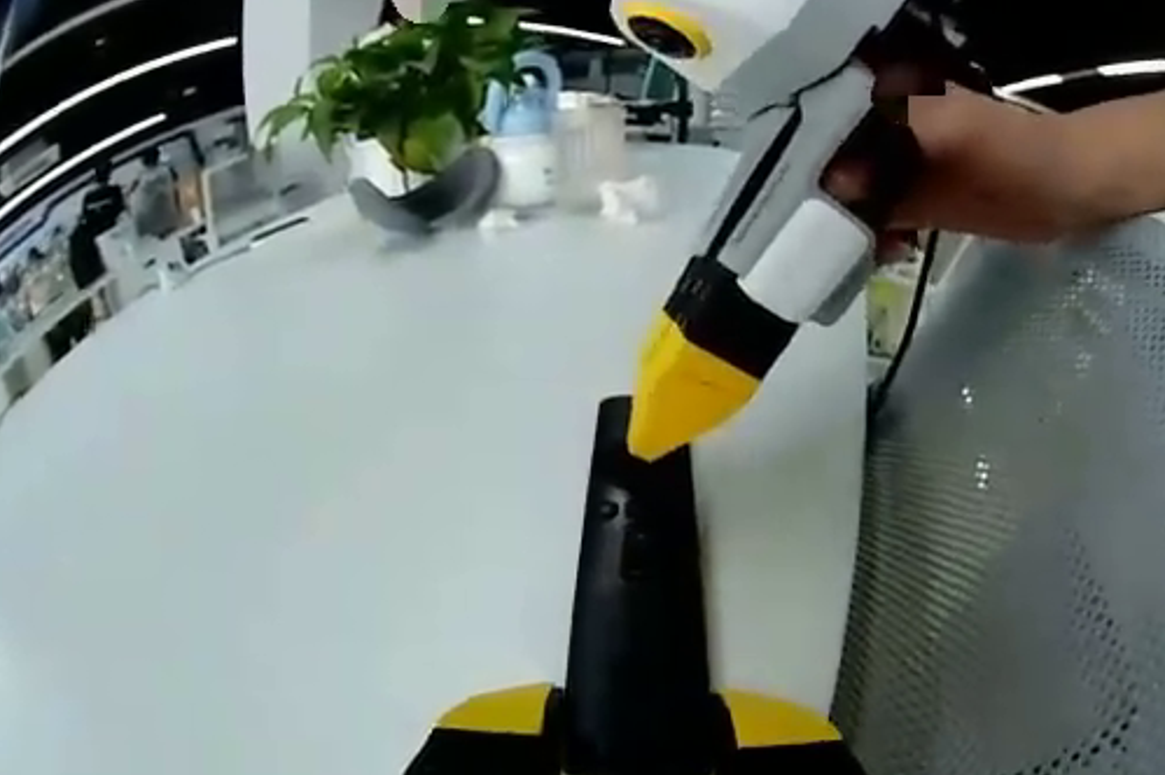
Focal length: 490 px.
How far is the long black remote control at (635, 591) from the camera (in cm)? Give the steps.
Actual span: about 3.7 cm
Edges: (575, 591), (701, 591)
Span in the image = 701 - 575 = 126 px
Distance from the camera = focal length * actual span / span in the image = 490 * 3.7 / 126 = 14.4 cm
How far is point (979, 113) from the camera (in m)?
0.09
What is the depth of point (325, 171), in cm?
193.7
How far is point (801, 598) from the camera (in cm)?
15.0
